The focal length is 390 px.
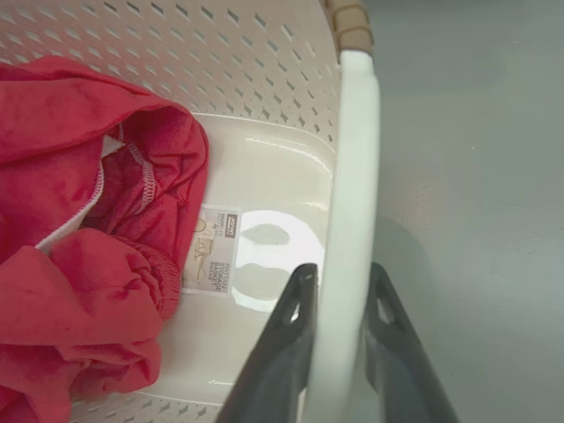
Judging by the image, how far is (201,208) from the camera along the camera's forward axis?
0.26 metres

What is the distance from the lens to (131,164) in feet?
0.83

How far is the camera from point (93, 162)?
0.742 feet

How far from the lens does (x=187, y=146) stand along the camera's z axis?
254 millimetres

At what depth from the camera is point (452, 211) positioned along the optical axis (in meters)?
0.23

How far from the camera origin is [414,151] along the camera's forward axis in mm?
239

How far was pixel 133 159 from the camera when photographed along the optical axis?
25.4 cm
